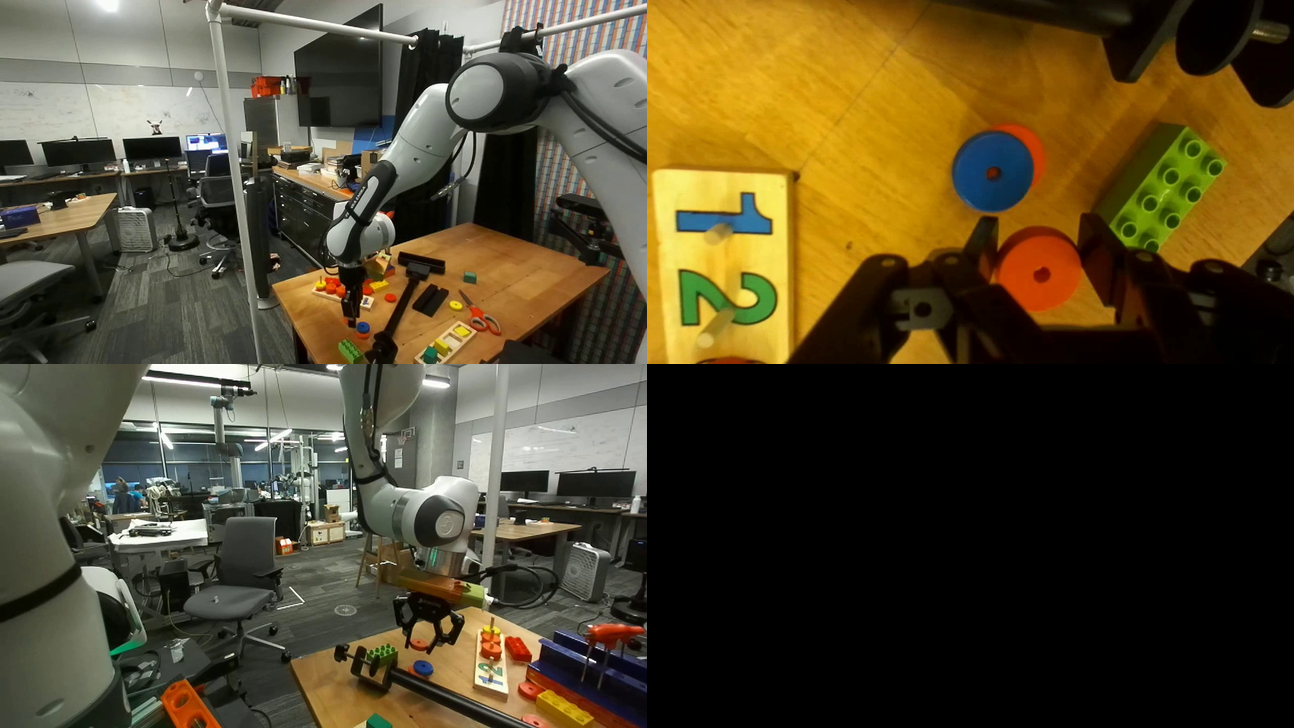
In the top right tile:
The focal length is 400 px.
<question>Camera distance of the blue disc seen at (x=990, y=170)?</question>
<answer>17.7 centimeters</answer>
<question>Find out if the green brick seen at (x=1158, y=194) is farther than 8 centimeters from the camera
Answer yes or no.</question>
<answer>yes</answer>
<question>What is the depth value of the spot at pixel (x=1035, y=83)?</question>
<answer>18.9 centimeters</answer>
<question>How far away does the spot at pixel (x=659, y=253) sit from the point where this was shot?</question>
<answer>16.9 centimeters</answer>
